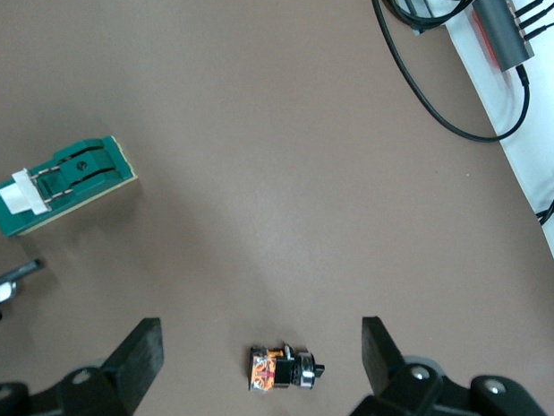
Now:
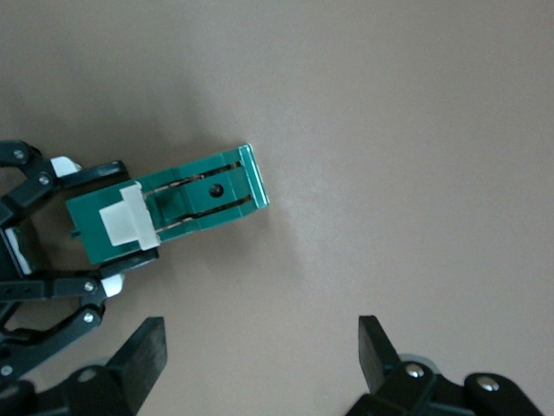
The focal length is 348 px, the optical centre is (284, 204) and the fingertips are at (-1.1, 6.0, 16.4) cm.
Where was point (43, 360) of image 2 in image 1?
out of view
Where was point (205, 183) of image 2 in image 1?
[73, 161]
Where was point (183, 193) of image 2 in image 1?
[62, 173]
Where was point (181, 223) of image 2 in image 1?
[63, 194]
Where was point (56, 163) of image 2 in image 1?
out of view
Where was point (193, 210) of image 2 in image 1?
[69, 182]
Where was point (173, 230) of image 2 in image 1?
[60, 200]
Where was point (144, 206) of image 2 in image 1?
[31, 183]
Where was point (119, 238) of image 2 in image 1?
[16, 208]
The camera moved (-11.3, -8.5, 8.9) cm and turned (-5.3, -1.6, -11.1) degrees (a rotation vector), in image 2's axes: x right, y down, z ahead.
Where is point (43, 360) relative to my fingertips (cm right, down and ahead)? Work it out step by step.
Same point in image 1: out of view, so can't triangulate
Estimated depth ≈ 20.4 cm
Right of the camera ≈ -14.3 cm
Down from the camera ≈ 9.3 cm
Offset = (right, down, depth) − fingertips = (-14.3, 9.3, 20.4) − (-1.1, 6.0, 16.4) = (-13.2, 3.3, 4.0) cm
Between the fingers? no
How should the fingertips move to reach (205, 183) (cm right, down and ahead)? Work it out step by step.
Same point in image 1: (73, 161)
Lens distortion: small
Corrected for the turn = (73, 161) rotated by (5.3, 1.6, 11.1) degrees = (97, 90)
Parallax in x = 97 − 205 = -108 px
Pixels from centre = 97 − 284 = -187 px
Depth = (focal length × move right − pixels from centre × move ahead) ÷ parallax = (348 × (-11.3) − (-187) × 8.9) ÷ (-108) = (-3932.4 − (-1664.3)) ÷ (-108) = -2268.1 ÷ (-108) = 21.0 cm
Right of the camera = (x − centre x) × depth ÷ focal length = (205 − 284) × 21.0 ÷ 348 = -4.8 cm
Down from the camera = (y − centre y) × depth ÷ focal length = (183 − 204) × 21.0 ÷ 348 = -1.3 cm
Offset = (right, down, depth) − fingertips = (-4.8, -1.3, 21.0) − (-1.1, 6.0, 16.4) = (-3.7, -7.3, 4.6) cm
Between the fingers? no
